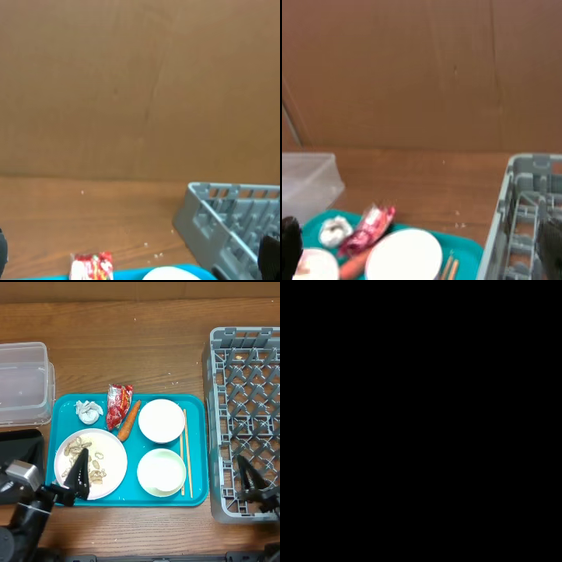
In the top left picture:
From where the fingers are now, what move reaches the wrapper at x=93, y=272? Give all three directions.
(A) right 6.2 centimeters, then up 28.0 centimeters, then forward 21.2 centimeters
(B) right 6.2 centimeters, then down 28.0 centimeters, then forward 21.2 centimeters
(C) left 6.2 centimeters, then down 28.0 centimeters, then forward 21.2 centimeters
(D) left 6.2 centimeters, then up 28.0 centimeters, then forward 21.2 centimeters
C
